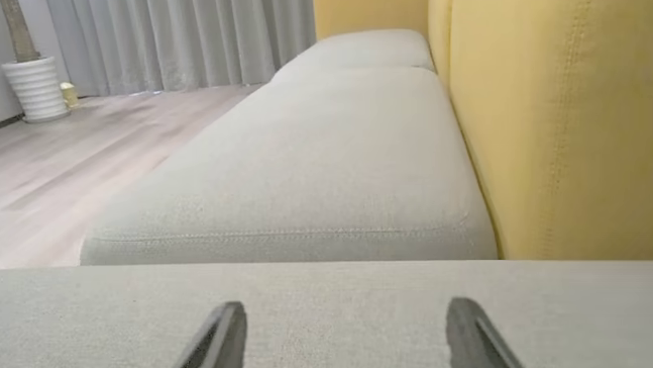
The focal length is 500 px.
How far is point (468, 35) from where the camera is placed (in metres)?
1.06

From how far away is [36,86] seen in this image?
333.8 centimetres

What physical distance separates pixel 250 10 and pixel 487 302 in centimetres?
370.7

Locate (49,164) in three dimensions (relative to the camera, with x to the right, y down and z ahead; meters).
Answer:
(-1.284, -0.086, 2.376)

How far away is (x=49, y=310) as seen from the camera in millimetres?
409

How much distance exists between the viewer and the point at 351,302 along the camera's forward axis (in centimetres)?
37.2

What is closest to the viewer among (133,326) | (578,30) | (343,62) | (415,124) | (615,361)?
(615,361)

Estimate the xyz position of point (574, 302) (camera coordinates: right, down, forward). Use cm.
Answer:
(18.2, 8.6, 34.9)

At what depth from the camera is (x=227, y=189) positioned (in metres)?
0.71

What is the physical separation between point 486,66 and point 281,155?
352 mm

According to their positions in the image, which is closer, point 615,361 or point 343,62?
point 615,361

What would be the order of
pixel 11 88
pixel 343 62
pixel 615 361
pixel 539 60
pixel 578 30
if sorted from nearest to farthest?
1. pixel 615 361
2. pixel 578 30
3. pixel 539 60
4. pixel 343 62
5. pixel 11 88

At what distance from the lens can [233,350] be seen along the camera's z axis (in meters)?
0.09

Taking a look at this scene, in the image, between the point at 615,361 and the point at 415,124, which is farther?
the point at 415,124

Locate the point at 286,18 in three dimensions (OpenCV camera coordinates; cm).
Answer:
(-28.2, -114.2, 377.5)

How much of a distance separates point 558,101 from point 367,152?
1.078 ft

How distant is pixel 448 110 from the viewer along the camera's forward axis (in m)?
1.11

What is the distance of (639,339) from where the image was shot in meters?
0.30

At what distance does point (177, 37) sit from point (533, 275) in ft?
12.82

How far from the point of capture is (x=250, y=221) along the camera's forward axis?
63.4cm

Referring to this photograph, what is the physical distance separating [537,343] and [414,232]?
0.966ft

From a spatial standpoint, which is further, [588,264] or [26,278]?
[26,278]

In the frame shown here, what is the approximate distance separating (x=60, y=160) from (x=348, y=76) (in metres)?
1.69
